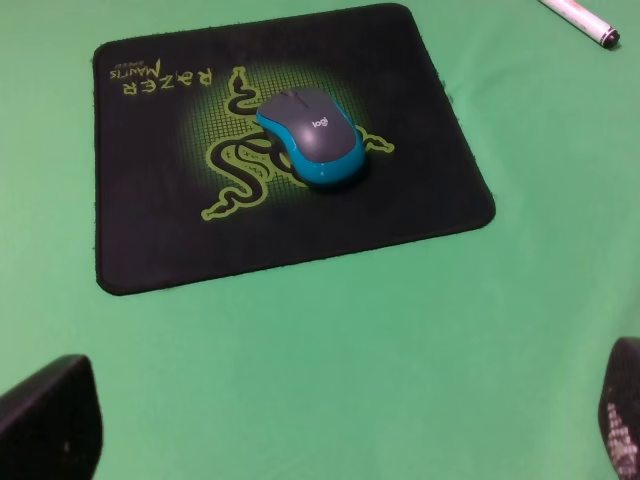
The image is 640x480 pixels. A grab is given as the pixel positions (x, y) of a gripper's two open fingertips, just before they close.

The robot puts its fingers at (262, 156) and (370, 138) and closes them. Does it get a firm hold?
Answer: Yes

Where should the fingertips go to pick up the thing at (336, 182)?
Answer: [[269, 163], [357, 122]]

